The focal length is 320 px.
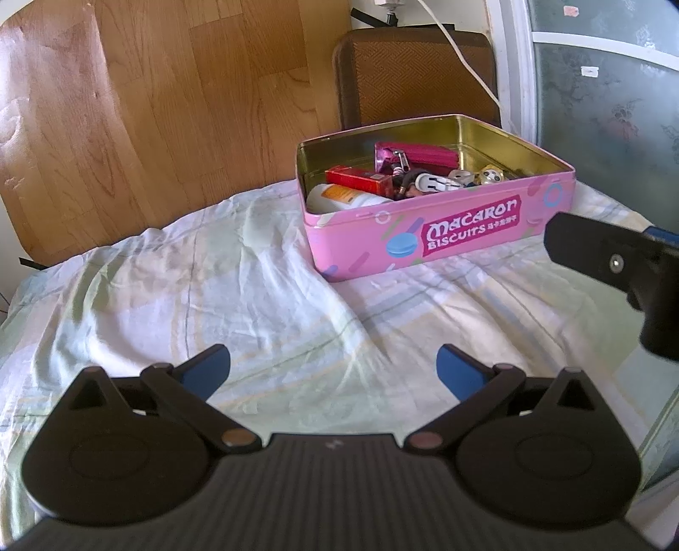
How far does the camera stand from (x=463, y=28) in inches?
17.87

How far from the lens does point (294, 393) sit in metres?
0.198

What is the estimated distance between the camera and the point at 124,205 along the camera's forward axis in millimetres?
468

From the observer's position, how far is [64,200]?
0.415 m

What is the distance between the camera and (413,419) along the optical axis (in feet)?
0.553

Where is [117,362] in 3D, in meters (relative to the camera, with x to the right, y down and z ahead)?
(-0.205, 0.087, 0.245)

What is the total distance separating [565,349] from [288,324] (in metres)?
0.215

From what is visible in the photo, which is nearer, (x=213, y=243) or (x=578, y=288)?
(x=578, y=288)

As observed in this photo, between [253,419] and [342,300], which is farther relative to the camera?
[342,300]

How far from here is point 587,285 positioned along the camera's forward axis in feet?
0.689

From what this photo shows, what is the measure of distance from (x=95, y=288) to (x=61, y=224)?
8.84 inches

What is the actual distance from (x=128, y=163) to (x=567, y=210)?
63.0cm

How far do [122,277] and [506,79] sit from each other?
0.799 m

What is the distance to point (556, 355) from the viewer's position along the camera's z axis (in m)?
0.172

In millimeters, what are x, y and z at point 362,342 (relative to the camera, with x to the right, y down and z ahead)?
(23, 50, 219)

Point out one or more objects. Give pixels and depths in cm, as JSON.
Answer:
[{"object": "orange label", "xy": [339, 196], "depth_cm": 31.6}, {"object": "crumpled bed sheet", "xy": [211, 288], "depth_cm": 31.9}, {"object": "rectangular metal biscuit tin", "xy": [442, 237], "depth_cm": 27.1}, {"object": "red carton", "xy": [358, 180], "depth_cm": 33.6}, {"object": "magenta zip pouch", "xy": [418, 155], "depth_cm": 34.4}]

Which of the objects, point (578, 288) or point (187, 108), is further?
point (187, 108)

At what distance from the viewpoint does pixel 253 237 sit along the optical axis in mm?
383
